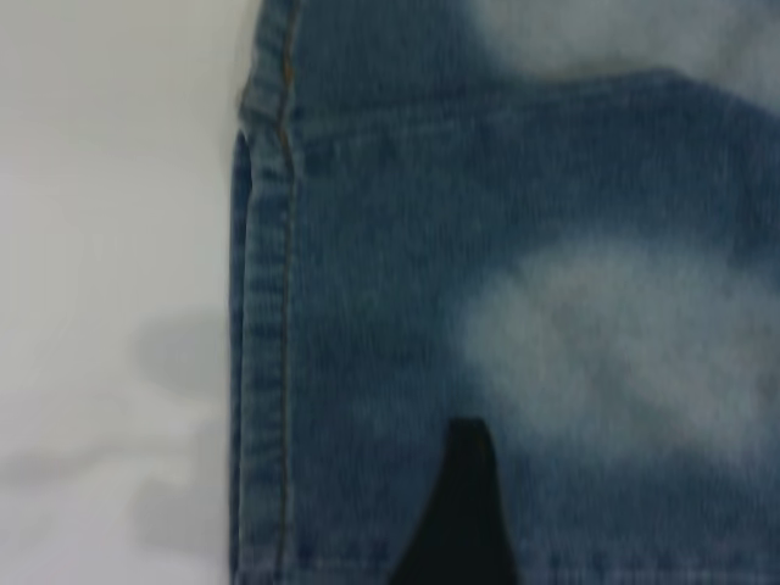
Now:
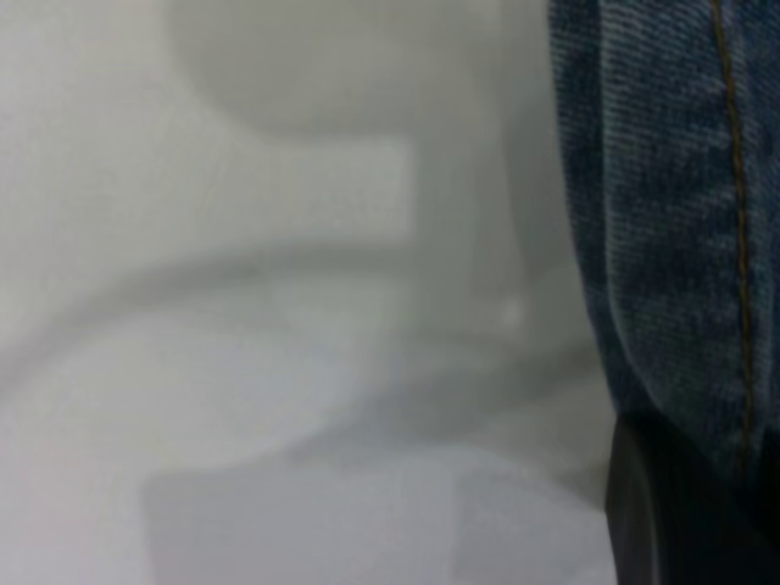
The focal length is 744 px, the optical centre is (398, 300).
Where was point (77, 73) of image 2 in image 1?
[44, 415]
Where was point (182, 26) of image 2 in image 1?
[89, 397]
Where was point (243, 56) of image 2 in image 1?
[111, 408]
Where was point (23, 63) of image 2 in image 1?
[23, 411]
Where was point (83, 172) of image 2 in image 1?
[40, 452]
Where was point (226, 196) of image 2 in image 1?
[98, 461]
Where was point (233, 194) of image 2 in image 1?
[101, 460]
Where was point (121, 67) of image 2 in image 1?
[62, 412]
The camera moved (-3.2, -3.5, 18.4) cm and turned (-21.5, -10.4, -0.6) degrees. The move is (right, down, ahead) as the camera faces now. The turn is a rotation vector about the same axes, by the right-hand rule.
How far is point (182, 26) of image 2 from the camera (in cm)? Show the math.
Same point in image 1: (89, 397)
Lens distortion: small
Without the rotation = (89, 397) rotated by (21.5, 10.4, 0.6) degrees = (235, 113)
Shift in y = 113 - 26 = 87 px
Pixels from centre = 113 - 300 = -187 px
Depth = (focal length × move down - pixels from centre × move ahead) / shift = (744 × (-3.5) - (-187) × 18.4) / 87 = (-2604 - (-3440.8)) / 87 = 836.8 / 87 = 9.6 cm
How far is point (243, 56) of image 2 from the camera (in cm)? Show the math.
Same point in image 1: (111, 408)
Lens distortion: small
Without the rotation = (111, 408) rotated by (21.5, 10.4, 0.6) degrees = (256, 124)
Shift in y = 124 - 56 = 68 px
Pixels from centre = 124 - 300 = -176 px
Depth = (focal length × move down - pixels from centre × move ahead) / shift = (744 × (-3.5) - (-176) × 18.4) / 68 = (-2604 - (-3238.4)) / 68 = 634.4 / 68 = 9.3 cm
